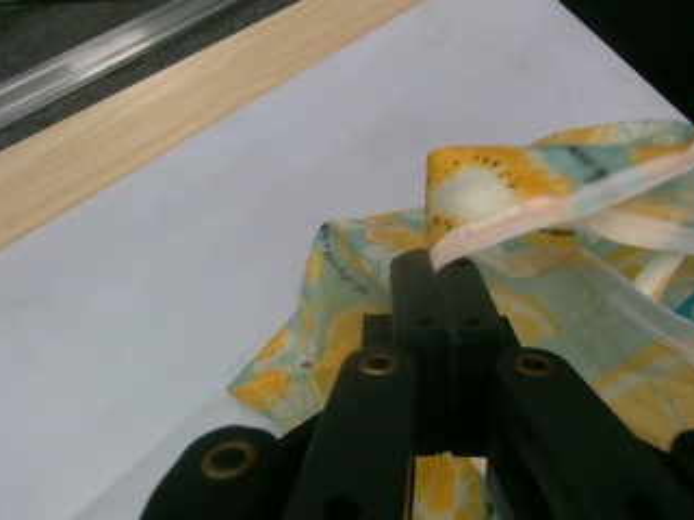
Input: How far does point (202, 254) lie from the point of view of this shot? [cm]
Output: About 31.1 cm
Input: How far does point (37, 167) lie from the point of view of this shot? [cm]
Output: About 32.5 cm
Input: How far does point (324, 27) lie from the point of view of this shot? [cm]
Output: About 39.2 cm
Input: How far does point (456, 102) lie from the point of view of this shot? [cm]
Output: About 38.1 cm
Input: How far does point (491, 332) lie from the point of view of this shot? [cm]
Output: About 7.7 cm
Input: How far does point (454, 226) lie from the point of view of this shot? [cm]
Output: About 11.0 cm
